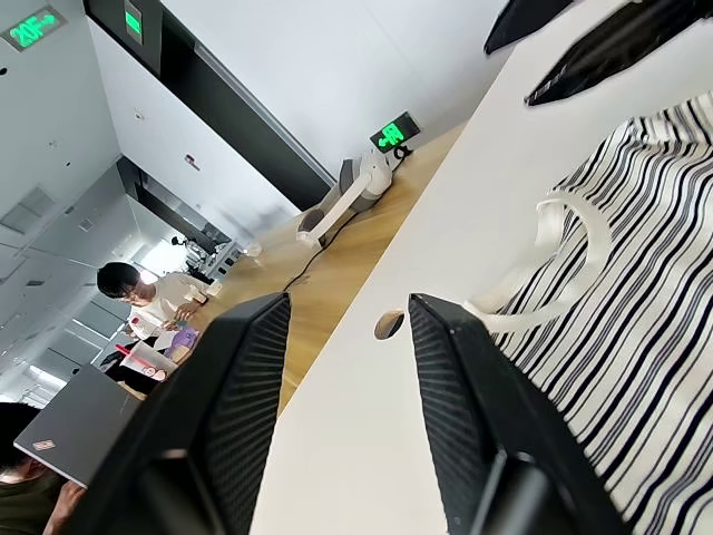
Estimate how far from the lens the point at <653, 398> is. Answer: I'd say 18.3 cm.
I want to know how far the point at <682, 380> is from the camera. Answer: It's about 17.9 cm away.
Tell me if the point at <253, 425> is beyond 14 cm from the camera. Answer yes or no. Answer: no
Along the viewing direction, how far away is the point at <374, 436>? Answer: Depth: 31.2 cm.
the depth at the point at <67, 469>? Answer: The point at <67, 469> sits about 45.1 cm away.
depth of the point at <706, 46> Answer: Estimated at 32.3 cm.
